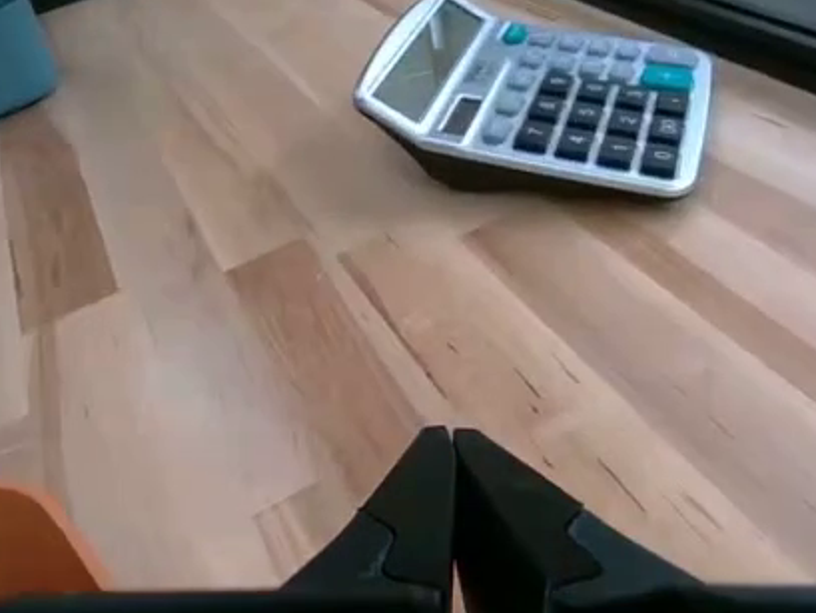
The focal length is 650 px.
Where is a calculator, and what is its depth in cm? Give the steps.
Location: (525, 104)
Edges: (367, 67), (700, 148)
Span in the image = √((700 − 367)² + (148 − 67)²) = 343 px
Real span ≈ 14.5 cm
Distance = focal length × real span / span in the image = 650 × 14.5 / 343 = 27.5 cm
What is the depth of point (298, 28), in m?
0.456
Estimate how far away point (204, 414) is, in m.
0.226
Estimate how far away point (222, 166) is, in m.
0.341
